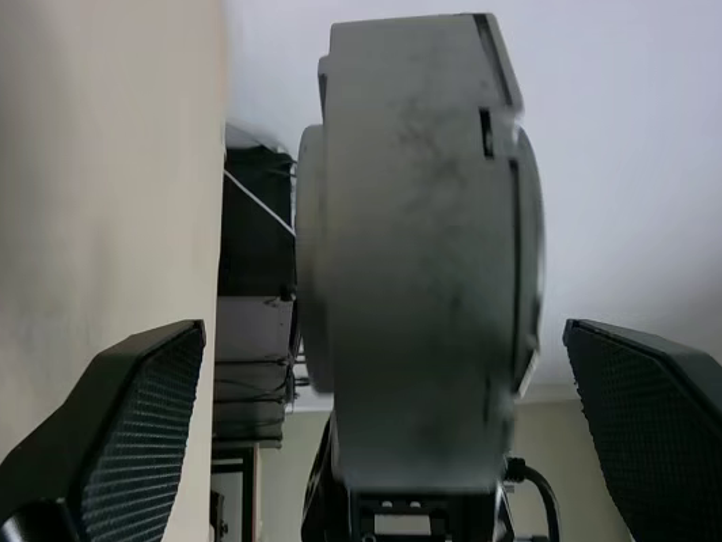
(1) distance from camera to the spot at (405, 102)?
Solution: 8.7 cm
(2) distance from camera to the spot at (414, 488)?
Solution: 9.8 cm
(3) distance from camera to the spot at (515, 329)?
Solution: 8.4 cm
(4) distance from camera to the spot at (433, 434)?
Solution: 9.0 cm
(5) distance from camera to the spot at (341, 125)?
Solution: 8.6 cm
(6) distance from camera to the spot at (379, 163)?
Solution: 8.3 cm
